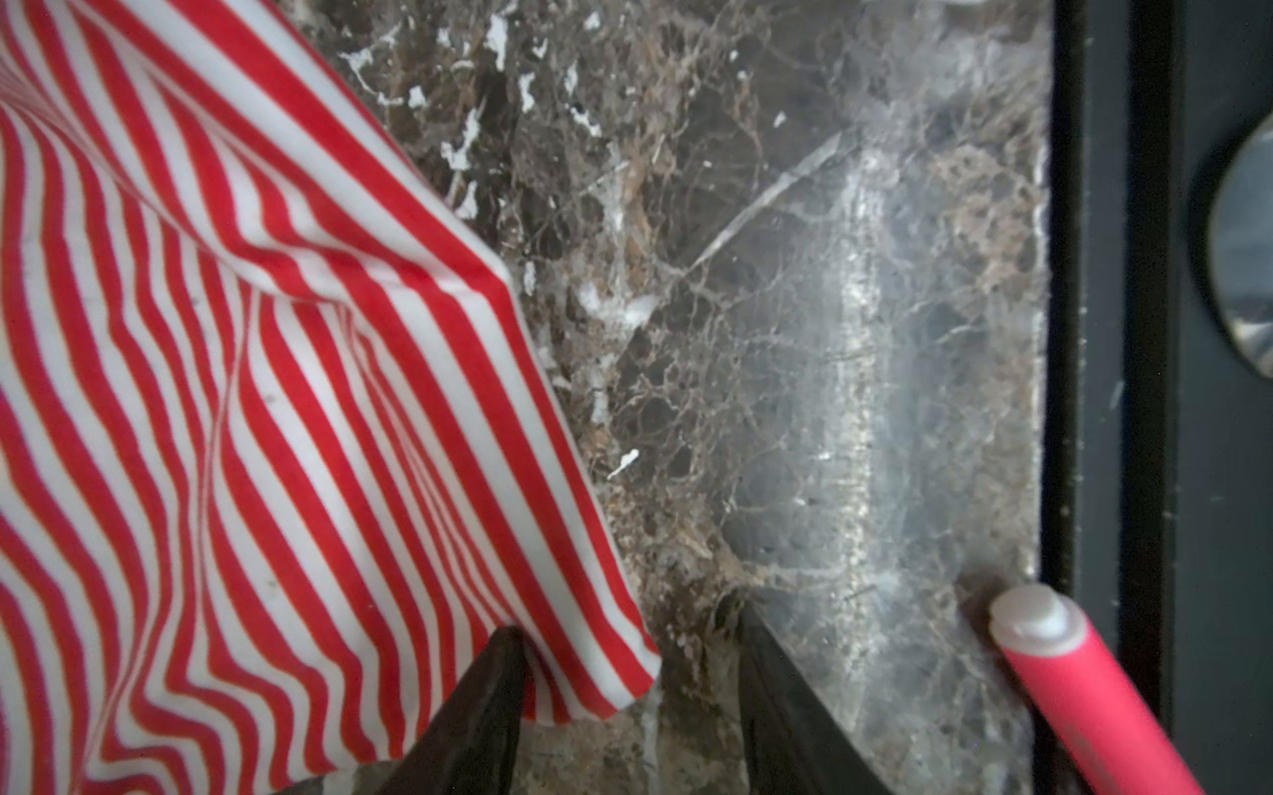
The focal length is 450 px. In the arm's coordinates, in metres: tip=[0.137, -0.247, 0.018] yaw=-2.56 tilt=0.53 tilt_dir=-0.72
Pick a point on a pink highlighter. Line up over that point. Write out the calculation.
Pink highlighter: pixel (1081, 688)
Where the gripper would land: (627, 656)
Error right in the image ≈ 0.084 m
Error up in the image ≈ 0.000 m
Image right, in the arm's axes = (cos(yaw), sin(yaw)) = (cos(-2.56), sin(-2.56)) = (-0.836, -0.549)
Image up, in the arm's axes = (-sin(yaw), cos(yaw)) = (0.549, -0.836)
Move = error right × image right + error up × image up = 0.084 × (-0.836, -0.549) + 0.000 × (0.549, -0.836) = (-0.070, -0.046) m
Target = tip + move = (0.137, -0.247) + (-0.070, -0.046) = (0.067, -0.293) m
Distance to move = √((-0.070)² + (-0.046)²) = 0.084 m
Lined up already (within 0.02 m)? 0.084 ≥ 0.02, so no
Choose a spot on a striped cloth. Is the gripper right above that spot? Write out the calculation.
Striped cloth: pixel (294, 492)
Where the gripper would land: (627, 656)
Error right in the image ≈ -0.081 m
Error up in the image ≈ 0.030 m
Image right, in the arm's axes = (cos(yaw), sin(yaw)) = (cos(-2.56), sin(-2.56)) = (-0.836, -0.549)
Image up, in the arm's axes = (-sin(yaw), cos(yaw)) = (0.549, -0.836)
Move = error right × image right + error up × image up = -0.081 × (-0.836, -0.549) + 0.030 × (0.549, -0.836) = (0.084, 0.019) m
Target = tip + move = (0.137, -0.247) + (0.084, 0.019) = (0.221, -0.228) m
Distance to move = √(0.084² + 0.019²) = 0.086 m
Lined up (within 0.02 m)? 0.086 ≥ 0.02, so no
